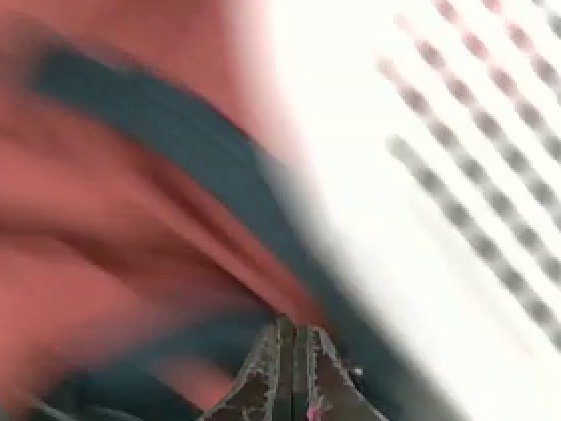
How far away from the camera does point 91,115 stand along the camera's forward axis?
0.591 ft

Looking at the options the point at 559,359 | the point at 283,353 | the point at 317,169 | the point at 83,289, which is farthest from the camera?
the point at 559,359

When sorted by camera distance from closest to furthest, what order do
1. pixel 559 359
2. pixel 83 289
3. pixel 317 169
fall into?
1. pixel 83 289
2. pixel 317 169
3. pixel 559 359

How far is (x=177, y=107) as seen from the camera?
18.2cm

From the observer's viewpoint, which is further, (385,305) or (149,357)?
(385,305)

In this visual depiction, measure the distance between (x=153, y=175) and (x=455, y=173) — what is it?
0.08m

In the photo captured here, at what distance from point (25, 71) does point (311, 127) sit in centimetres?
6.7

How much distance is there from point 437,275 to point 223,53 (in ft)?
0.26

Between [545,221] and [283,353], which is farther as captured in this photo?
[545,221]

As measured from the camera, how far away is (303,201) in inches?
7.49

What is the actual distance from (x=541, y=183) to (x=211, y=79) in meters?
0.09

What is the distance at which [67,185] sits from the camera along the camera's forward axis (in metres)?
0.18

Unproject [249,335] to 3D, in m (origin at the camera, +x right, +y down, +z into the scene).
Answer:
(-0.007, 0.029, 0.179)

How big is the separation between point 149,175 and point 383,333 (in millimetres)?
72

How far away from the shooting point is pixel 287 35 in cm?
19.0

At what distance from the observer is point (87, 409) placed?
17.7 cm

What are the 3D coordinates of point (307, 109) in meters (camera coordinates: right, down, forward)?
(0.007, -0.024, 0.191)

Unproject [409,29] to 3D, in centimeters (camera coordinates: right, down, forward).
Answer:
(3.3, -4.6, 19.8)

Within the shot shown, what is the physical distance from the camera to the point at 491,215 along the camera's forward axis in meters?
0.21

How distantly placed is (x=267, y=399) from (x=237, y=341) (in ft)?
0.23

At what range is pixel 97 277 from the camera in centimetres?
17.0

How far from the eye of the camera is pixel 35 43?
0.583ft

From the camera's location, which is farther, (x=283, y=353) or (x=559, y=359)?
(x=559, y=359)
